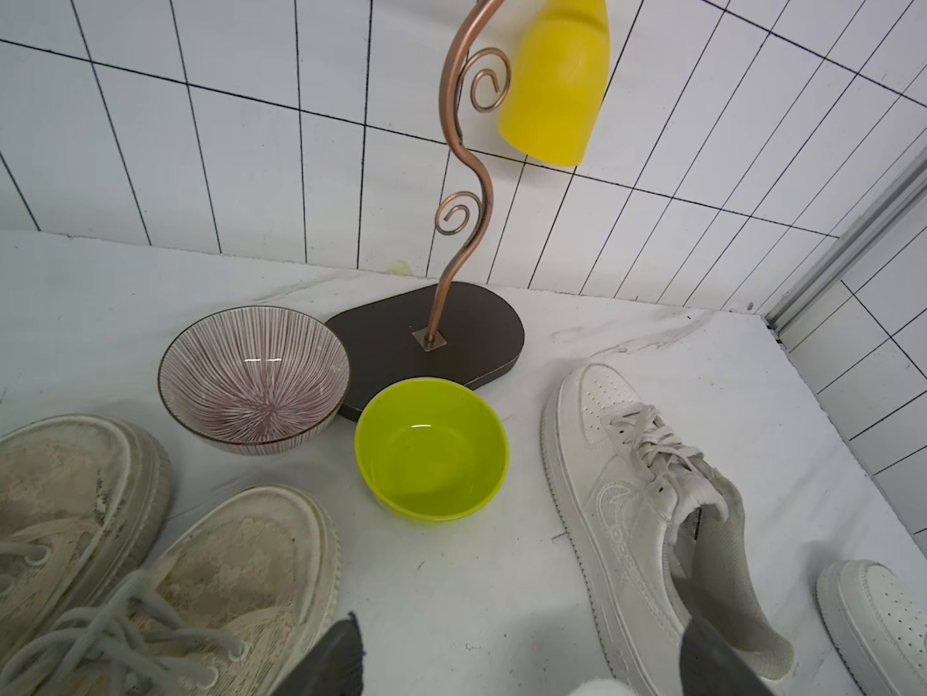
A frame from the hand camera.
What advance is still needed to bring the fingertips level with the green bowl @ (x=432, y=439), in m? 0.246
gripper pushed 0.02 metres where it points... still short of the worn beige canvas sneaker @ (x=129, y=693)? yes
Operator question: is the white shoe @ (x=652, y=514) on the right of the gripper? yes
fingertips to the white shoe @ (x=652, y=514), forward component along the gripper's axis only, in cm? 15.9
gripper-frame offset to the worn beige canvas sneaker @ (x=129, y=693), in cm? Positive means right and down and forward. [-15.6, 9.6, 4.5]
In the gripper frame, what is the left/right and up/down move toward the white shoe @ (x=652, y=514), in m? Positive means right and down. [0.094, 0.109]
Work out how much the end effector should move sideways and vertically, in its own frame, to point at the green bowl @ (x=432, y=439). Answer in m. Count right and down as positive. [-0.063, 0.111]
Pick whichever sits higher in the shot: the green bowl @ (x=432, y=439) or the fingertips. the green bowl @ (x=432, y=439)
